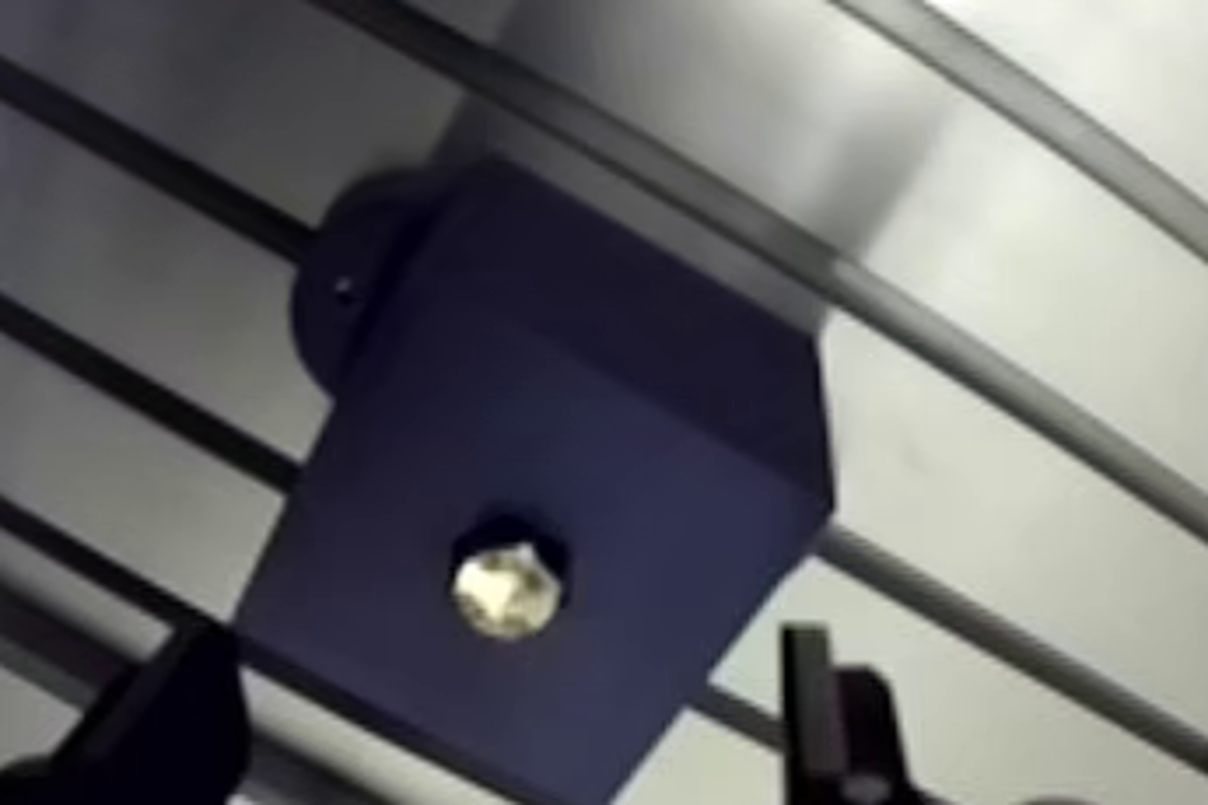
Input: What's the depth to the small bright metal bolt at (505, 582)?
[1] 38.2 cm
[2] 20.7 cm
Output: 2
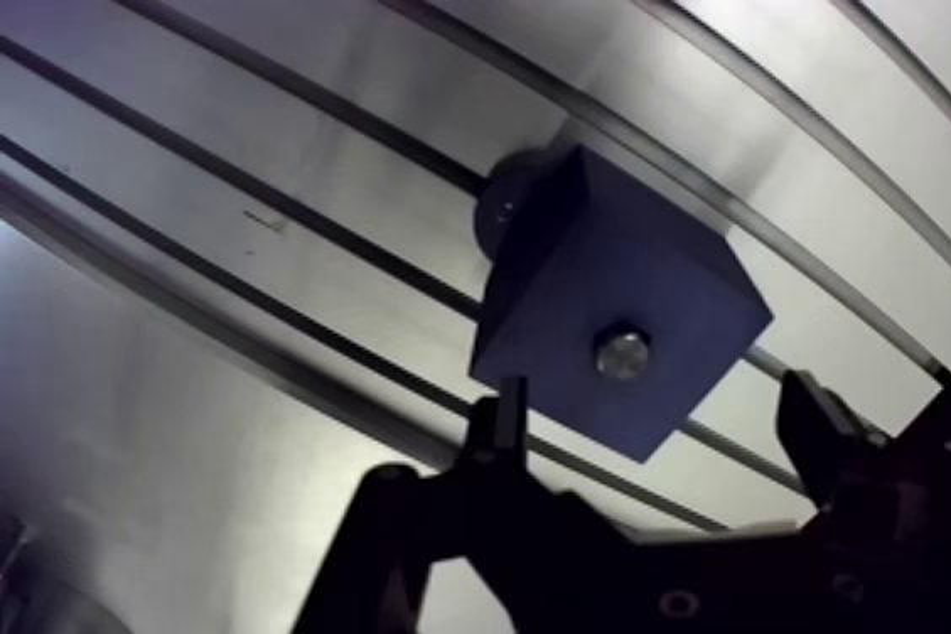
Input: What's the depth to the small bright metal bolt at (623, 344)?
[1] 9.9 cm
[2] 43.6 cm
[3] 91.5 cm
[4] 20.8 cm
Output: 4
